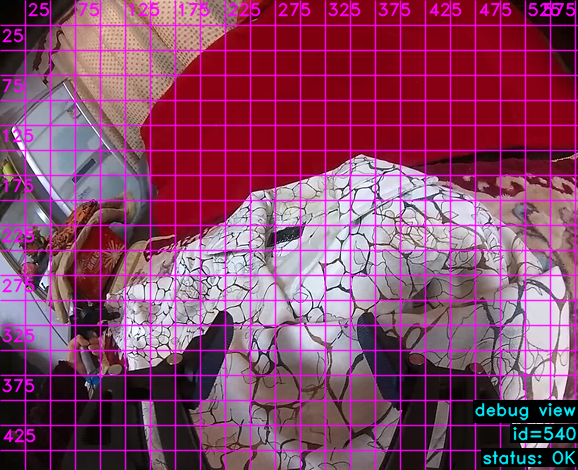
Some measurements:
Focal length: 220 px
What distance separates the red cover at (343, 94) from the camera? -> Estimated at 31.2 cm.
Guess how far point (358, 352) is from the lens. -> Close to 12.3 cm.
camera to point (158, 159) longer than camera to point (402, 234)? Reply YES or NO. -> YES.
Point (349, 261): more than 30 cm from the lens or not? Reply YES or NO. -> NO.
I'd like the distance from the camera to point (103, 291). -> About 69.6 cm.
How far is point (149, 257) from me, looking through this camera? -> It's roughly 73.6 cm from the lens.
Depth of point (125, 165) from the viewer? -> 103.1 cm from the camera.
